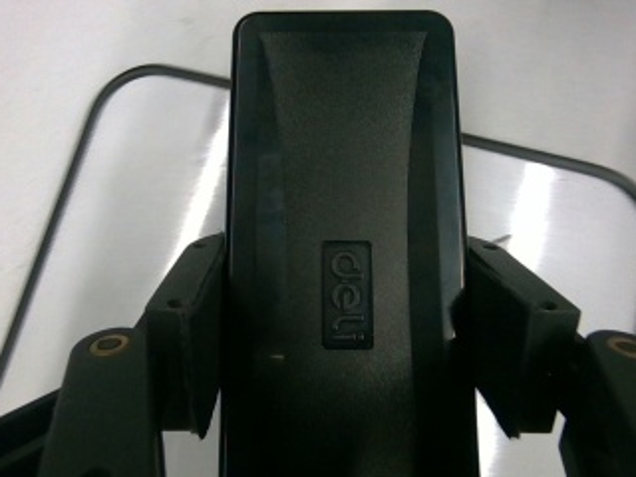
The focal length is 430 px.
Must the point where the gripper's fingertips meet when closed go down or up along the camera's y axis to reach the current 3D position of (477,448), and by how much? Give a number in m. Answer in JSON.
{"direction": "down", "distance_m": 0.030}

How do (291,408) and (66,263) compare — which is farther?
(66,263)

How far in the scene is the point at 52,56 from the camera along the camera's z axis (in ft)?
0.451

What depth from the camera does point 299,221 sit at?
80 millimetres

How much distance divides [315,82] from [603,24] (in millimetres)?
99

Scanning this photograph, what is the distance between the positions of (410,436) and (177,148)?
9.9 centimetres

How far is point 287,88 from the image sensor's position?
8.4 centimetres

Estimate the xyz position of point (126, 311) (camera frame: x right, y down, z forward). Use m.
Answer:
(-0.055, 0.021, 0.121)

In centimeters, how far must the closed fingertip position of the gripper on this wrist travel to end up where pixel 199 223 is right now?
4.2

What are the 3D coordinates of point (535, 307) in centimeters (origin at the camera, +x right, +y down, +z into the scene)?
(3.1, 1.0, 6.3)

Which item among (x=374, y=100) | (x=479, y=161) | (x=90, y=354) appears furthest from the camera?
(x=479, y=161)

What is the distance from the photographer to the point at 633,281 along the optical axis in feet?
0.371

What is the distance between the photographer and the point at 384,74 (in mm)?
83

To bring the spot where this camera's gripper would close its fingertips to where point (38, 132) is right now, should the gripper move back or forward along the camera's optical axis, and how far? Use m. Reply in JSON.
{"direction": "forward", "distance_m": 0.020}

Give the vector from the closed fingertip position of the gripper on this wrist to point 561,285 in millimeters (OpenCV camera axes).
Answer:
(58, 5, 0)

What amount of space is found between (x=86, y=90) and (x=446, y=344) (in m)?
0.131

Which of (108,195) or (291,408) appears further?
(108,195)

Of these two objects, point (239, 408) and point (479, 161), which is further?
point (479, 161)

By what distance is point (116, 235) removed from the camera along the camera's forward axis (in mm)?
124

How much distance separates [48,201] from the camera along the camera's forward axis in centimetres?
13.0

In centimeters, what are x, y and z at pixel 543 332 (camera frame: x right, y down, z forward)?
(3.2, 1.4, 6.3)

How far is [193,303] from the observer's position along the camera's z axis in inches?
2.62

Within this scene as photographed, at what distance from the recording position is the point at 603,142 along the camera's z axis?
0.401 ft

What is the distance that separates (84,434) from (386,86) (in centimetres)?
7.4

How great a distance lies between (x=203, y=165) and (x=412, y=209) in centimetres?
7.0

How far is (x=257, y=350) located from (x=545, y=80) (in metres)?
0.112

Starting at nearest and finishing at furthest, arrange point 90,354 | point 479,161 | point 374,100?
point 90,354
point 374,100
point 479,161
